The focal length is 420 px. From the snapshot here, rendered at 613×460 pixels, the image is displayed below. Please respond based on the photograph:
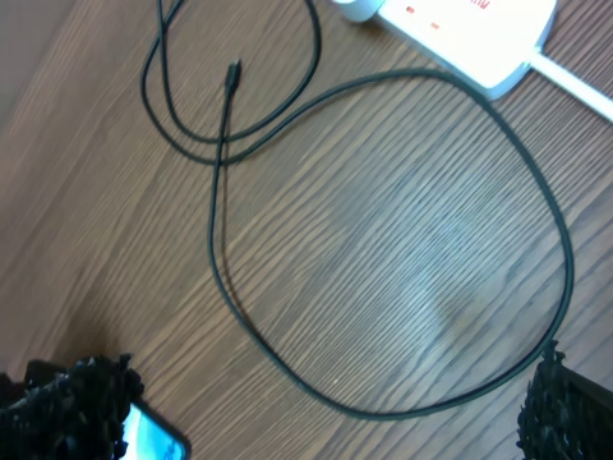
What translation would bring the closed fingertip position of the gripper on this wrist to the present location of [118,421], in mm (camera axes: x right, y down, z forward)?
(-47, 8, -2)

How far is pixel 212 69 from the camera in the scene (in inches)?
15.04

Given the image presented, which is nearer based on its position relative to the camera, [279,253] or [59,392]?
[59,392]

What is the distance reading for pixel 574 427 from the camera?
7.6 centimetres

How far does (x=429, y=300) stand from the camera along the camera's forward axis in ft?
0.895

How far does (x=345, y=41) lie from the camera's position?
1.046 feet

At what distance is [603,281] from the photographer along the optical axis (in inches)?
8.90

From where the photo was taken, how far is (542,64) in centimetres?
23.6

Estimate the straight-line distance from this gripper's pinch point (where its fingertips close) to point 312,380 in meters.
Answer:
0.227

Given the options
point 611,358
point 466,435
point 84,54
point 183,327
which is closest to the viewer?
point 611,358

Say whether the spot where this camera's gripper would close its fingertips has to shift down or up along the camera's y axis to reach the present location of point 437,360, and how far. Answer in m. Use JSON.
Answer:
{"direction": "down", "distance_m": 0.051}

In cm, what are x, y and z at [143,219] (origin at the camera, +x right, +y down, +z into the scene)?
(-15.5, -1.0, 40.7)

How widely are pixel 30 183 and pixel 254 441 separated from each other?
40.0cm

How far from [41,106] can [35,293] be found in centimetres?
21.9

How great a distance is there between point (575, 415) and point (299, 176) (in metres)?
0.271

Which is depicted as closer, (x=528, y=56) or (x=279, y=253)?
(x=528, y=56)

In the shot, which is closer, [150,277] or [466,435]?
[466,435]

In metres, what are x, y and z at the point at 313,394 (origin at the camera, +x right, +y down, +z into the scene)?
(0.006, 0.121, 0.305)

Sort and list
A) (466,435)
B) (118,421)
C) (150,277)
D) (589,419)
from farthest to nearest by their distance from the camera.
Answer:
(150,277), (466,435), (118,421), (589,419)

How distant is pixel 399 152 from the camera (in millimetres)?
292

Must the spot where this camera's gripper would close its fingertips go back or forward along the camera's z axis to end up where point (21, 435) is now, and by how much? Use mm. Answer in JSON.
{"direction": "back", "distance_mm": 29}

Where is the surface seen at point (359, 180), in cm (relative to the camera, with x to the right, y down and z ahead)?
(4.0, -3.6, 30.4)

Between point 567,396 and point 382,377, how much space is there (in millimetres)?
218

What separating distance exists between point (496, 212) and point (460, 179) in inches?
1.25

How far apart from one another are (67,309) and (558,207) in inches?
18.32

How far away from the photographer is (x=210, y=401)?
1.152ft

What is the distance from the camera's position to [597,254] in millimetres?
229
